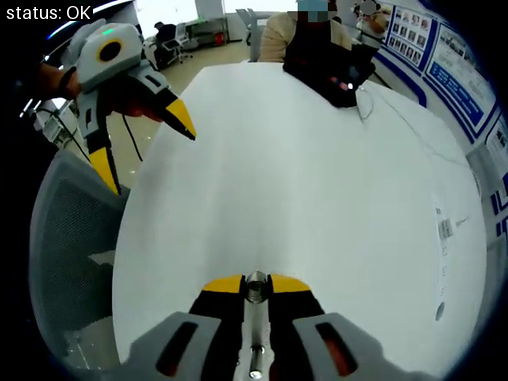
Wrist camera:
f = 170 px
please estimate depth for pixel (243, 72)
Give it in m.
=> Roughly 0.369 m.
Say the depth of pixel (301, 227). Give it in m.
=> I'd say 0.194 m.
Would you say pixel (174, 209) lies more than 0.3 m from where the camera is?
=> no
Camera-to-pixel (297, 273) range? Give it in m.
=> Roughly 0.172 m.
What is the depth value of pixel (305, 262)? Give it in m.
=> Roughly 0.176 m from the viewpoint.
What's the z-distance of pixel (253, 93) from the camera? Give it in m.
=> Roughly 0.315 m.
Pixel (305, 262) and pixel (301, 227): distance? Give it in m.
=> Straight line: 0.043 m.
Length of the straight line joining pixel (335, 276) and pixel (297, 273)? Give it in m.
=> Approximately 0.048 m.
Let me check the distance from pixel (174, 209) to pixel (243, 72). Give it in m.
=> ~0.402 m
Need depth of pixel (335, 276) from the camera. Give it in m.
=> The camera is 0.167 m from pixel (335, 276).
